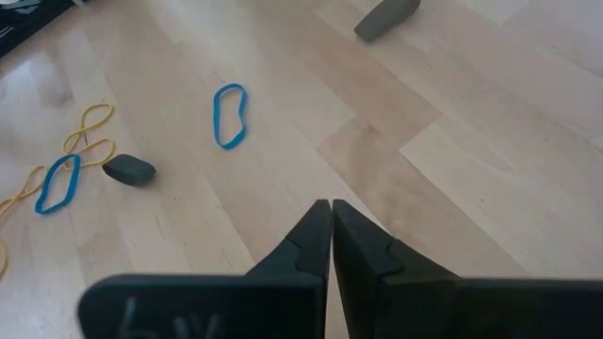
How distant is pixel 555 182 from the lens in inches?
7.84

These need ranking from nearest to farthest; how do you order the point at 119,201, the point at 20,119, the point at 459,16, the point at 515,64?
1. the point at 515,64
2. the point at 459,16
3. the point at 119,201
4. the point at 20,119

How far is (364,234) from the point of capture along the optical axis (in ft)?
0.258

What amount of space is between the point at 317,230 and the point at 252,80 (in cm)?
26.0

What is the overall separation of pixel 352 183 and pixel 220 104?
0.161m

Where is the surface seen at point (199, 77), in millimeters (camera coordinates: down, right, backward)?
(-100, -111, -336)

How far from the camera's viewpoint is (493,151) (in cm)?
21.8

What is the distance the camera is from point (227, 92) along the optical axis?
12.38 inches

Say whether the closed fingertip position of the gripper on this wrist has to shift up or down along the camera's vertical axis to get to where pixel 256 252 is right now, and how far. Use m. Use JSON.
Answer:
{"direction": "down", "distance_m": 0.047}

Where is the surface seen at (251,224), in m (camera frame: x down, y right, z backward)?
(0.045, -0.040, -0.248)

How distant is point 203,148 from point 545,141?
27.6cm

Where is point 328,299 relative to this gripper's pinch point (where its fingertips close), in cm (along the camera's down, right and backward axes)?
(7.1, 0.9, -10.0)

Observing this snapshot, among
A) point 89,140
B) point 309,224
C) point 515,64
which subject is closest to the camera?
point 309,224

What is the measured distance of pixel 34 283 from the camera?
285 mm

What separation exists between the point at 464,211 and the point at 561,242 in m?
0.055

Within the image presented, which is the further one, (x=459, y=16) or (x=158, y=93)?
(x=158, y=93)

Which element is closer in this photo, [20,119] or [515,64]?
[515,64]

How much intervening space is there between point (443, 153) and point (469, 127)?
2.9cm

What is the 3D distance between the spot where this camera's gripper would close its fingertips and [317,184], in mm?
137

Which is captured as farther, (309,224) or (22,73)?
(22,73)

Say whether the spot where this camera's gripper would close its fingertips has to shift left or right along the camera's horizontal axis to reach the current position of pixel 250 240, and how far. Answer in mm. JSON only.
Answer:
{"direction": "left", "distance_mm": 50}

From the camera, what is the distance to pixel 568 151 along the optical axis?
0.670 ft

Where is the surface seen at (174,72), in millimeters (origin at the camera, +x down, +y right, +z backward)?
(-111, -144, -351)

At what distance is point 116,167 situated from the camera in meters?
0.290

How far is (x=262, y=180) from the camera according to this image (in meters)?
0.262

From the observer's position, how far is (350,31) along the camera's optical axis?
0.302 metres

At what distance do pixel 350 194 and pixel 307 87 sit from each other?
115mm
